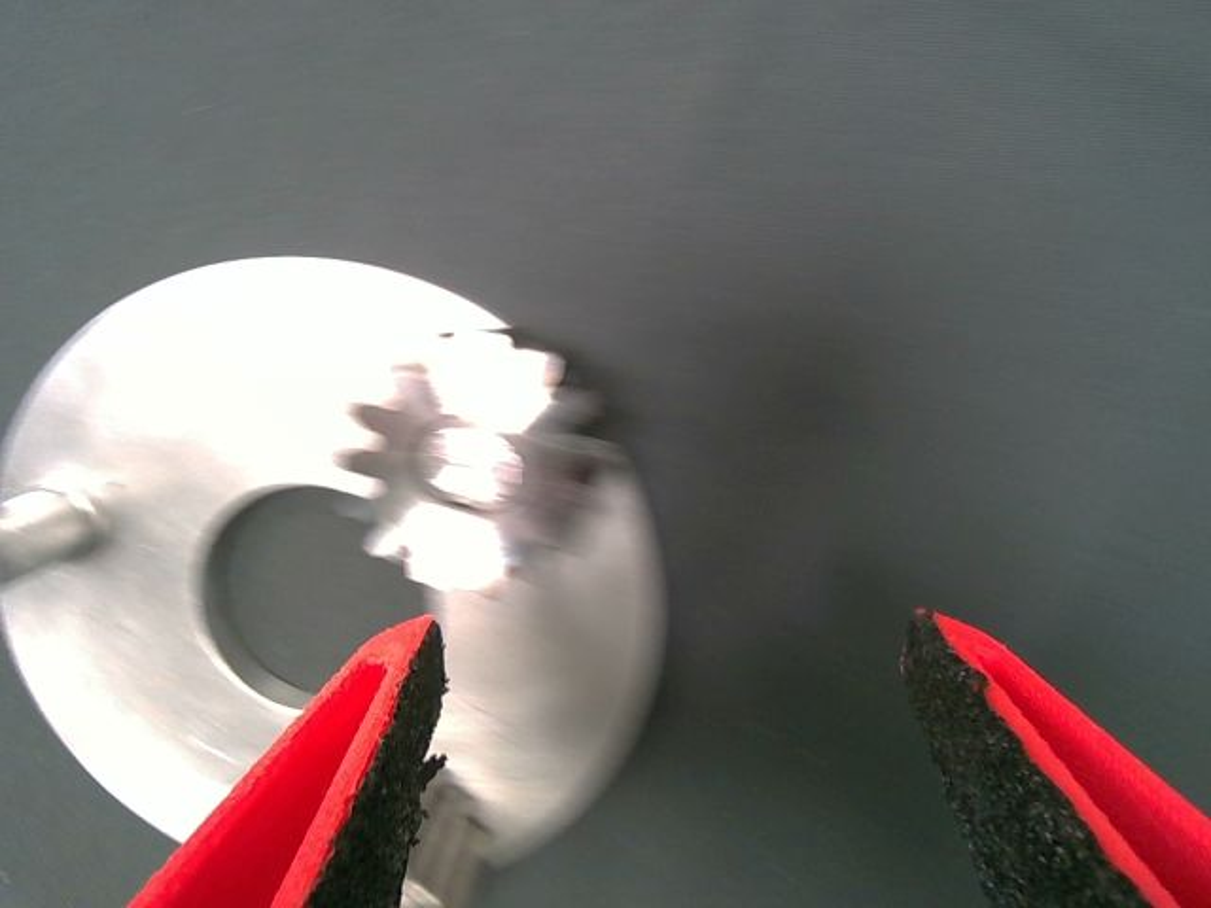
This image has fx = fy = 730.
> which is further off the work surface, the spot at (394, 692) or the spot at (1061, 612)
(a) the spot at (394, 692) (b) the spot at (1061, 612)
a
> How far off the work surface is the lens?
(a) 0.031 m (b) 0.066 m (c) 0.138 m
c
